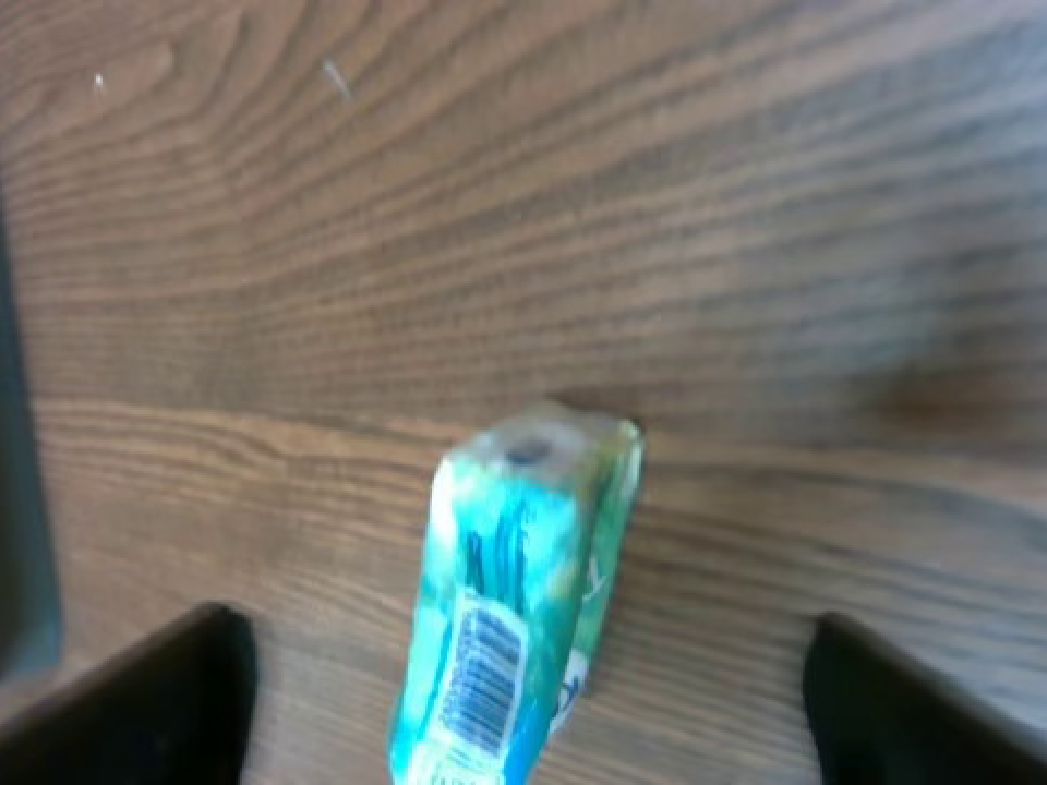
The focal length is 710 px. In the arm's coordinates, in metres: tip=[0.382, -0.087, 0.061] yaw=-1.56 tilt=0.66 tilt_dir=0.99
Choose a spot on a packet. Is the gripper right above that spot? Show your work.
Packet: at (533, 493)
Going straight down, the gripper lands at: (695, 521)
Error right in the image: about -0.012 m
Error up in the image: about 0.014 m
Image right, in the arm's axes = (cos(yaw), sin(yaw)) = (cos(-1.56), sin(-1.56)) = (0.011, -1.000)
Image up, in the arm's axes = (-sin(yaw), cos(yaw)) = (1.000, 0.011)
Move = error right * image right + error up * image up = -0.012 * (0.011, -1.000) + 0.014 * (1.000, 0.011) = (0.014, 0.012) m
Goal = tip + move = (0.382, -0.087) + (0.014, 0.012) = (0.396, -0.075) m
Distance to move = sqrt(0.014^2 + 0.012^2) = 0.018 m
Lined up (within 0.02 m)? 0.018 < 0.02, so yes
